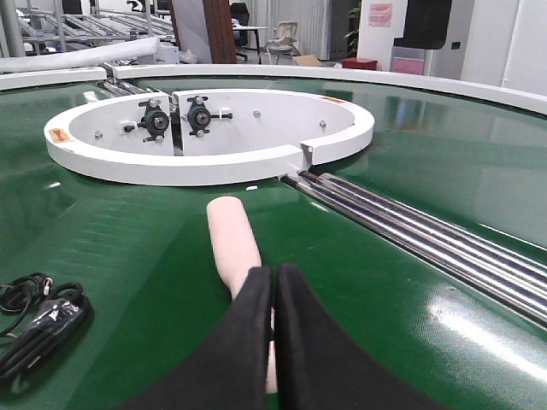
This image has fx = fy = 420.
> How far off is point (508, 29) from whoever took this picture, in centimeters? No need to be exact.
296 centimeters
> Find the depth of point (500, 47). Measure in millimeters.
3034 millimeters
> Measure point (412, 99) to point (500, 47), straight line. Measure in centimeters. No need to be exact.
229 centimeters
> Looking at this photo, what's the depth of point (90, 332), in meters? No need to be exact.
0.35 meters
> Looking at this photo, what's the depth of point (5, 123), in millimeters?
927 millimeters
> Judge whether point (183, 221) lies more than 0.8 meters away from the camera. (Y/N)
N
